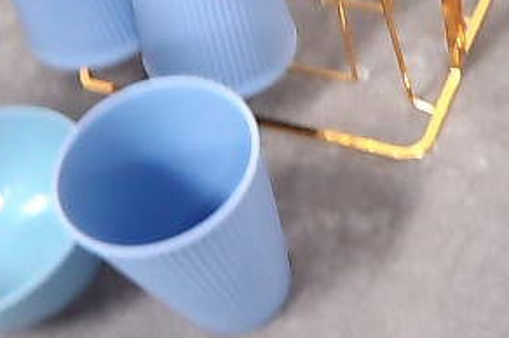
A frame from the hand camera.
Is it true that the cup is anywhere but the right half of the image? Answer: yes
Was the camera aimed too far right to have the cup centred? Answer: yes
